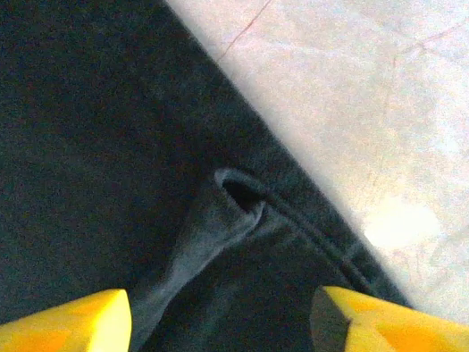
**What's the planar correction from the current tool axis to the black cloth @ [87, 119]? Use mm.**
Left: 47 mm, up: 36 mm

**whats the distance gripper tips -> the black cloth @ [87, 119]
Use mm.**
Roughly 78 mm

